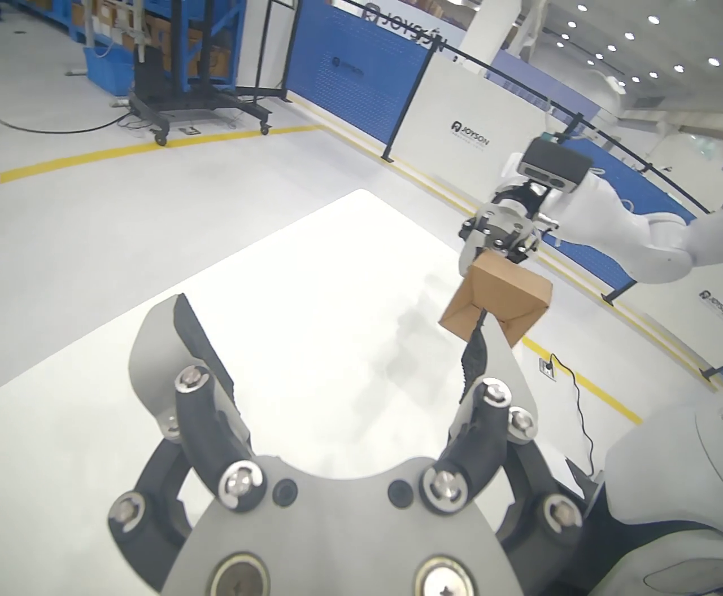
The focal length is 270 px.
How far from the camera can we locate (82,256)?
3.338 ft

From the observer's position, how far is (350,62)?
110.09 inches

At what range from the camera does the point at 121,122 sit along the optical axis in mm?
1724

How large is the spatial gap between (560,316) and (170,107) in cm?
339.0

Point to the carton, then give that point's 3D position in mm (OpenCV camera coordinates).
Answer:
(497, 299), at (156, -3, 273)

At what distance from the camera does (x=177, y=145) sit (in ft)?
5.795

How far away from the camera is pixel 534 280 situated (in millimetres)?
278

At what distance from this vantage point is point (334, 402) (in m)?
0.367

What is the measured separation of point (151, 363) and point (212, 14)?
2.851 metres

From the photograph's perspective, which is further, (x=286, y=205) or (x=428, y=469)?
(x=286, y=205)

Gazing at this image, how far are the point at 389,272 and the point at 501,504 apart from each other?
45.1 centimetres

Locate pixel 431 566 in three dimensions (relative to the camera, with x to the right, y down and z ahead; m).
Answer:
(0.016, 0.048, 0.046)

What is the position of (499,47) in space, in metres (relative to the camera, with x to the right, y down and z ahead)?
(1.702, -2.838, 2.758)

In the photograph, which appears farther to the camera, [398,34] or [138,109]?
[398,34]

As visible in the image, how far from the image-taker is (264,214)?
1618 mm

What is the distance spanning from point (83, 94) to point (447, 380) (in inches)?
119.94

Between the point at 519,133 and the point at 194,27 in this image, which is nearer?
the point at 194,27

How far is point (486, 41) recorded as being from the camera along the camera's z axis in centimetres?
277.7
